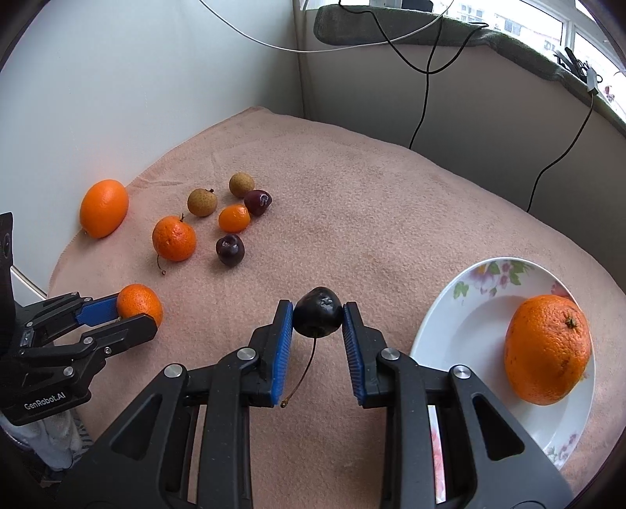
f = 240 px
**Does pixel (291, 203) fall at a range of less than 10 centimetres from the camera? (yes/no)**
No.

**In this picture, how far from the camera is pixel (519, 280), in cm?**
12.8 centimetres.

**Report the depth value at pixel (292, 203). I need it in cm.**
21.9 centimetres.

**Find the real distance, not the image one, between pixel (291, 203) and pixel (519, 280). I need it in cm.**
20.5 centimetres.

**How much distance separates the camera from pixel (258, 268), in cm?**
18.1 centimetres.

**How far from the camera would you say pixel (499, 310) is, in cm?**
12.9 centimetres.

